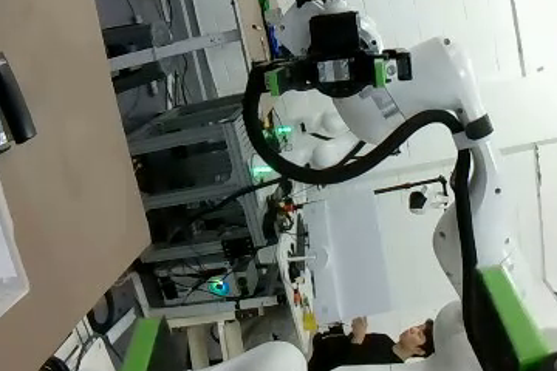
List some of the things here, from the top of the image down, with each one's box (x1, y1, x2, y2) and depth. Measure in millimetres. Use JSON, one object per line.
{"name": "gray metal frame", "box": [128, 94, 265, 246], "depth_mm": 2698}
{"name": "white table", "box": [275, 233, 316, 354], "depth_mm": 2631}

